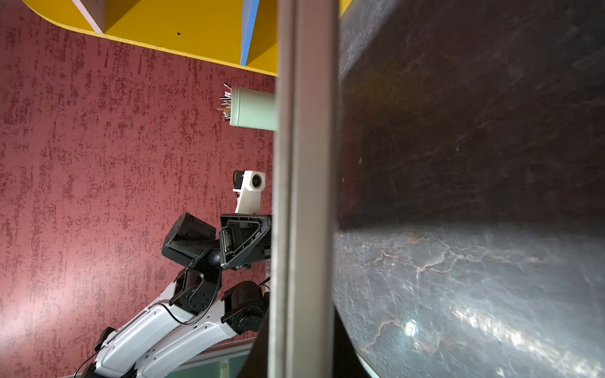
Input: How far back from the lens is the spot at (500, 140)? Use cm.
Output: 14.8
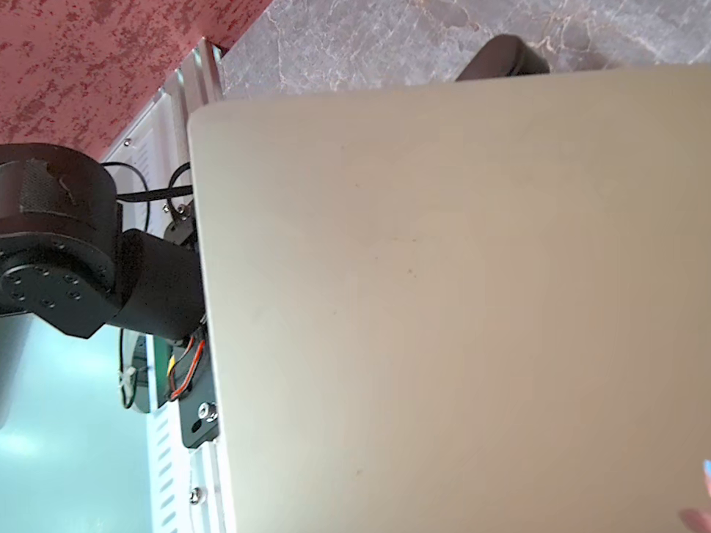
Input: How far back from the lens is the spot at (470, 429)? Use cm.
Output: 10.0
